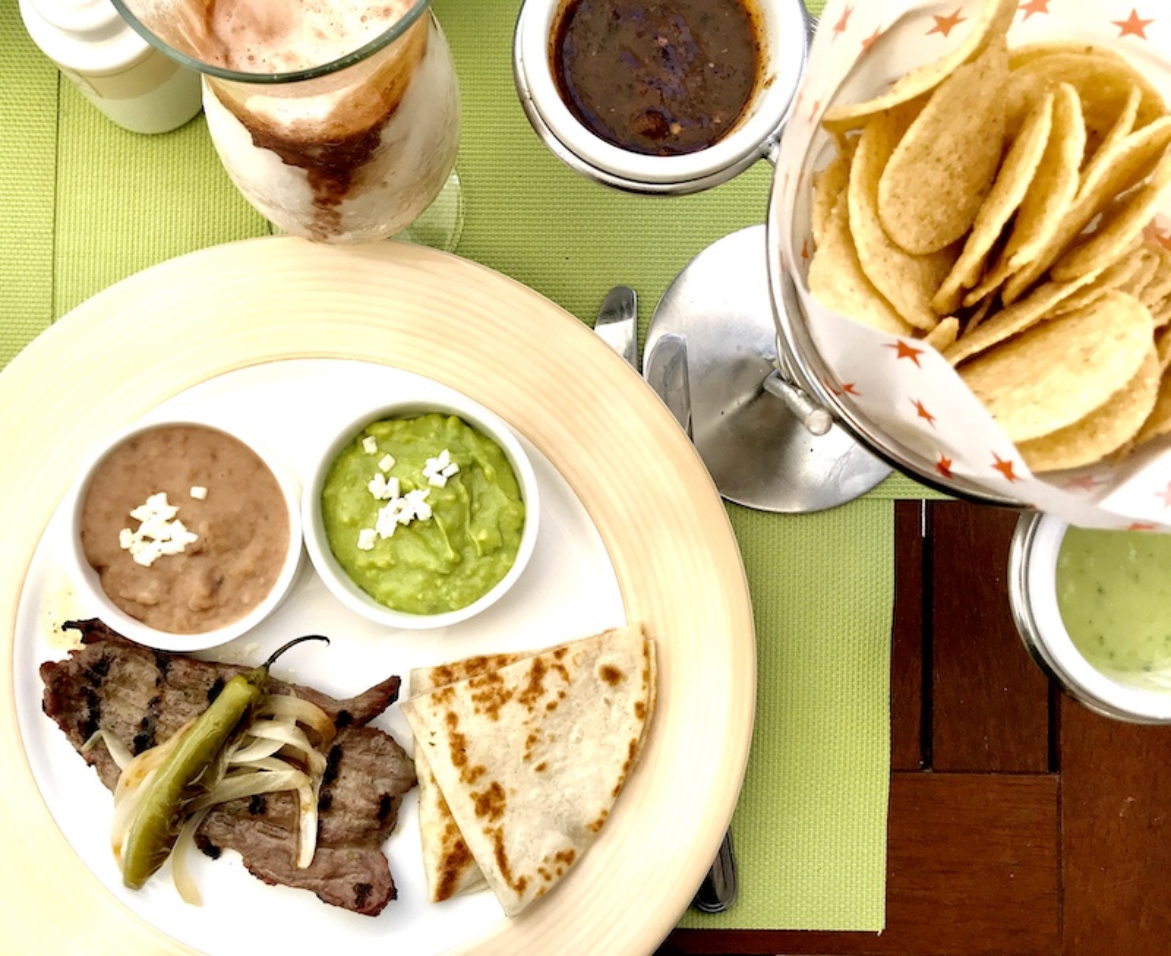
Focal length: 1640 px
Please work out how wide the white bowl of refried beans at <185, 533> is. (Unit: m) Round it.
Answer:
Approx. 0.08 m
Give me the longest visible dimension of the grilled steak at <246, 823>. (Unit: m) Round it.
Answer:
Approx. 0.14 m
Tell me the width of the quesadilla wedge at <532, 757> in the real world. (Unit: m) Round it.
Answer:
Approx. 0.09 m
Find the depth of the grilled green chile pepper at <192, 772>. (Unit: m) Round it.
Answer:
Approx. 0.59 m
